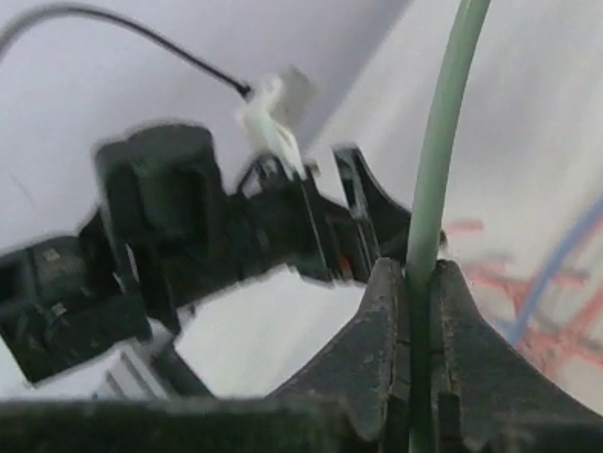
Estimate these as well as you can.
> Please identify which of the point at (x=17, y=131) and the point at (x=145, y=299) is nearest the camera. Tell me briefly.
The point at (x=145, y=299), it seems.
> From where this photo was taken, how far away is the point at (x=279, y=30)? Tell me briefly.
Depth: 33.1in.
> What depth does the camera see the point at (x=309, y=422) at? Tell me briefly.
Close to 1.4in.
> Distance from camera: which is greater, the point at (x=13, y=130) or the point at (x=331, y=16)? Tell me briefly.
My answer is the point at (x=331, y=16).
